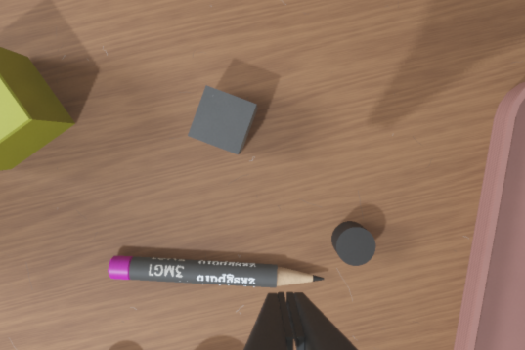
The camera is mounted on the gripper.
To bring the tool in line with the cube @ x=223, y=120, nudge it left.
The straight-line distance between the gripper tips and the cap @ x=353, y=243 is 3.5 inches.
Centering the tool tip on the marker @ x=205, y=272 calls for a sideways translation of 1.4 inches left.
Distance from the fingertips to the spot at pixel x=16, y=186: 7.0 inches.
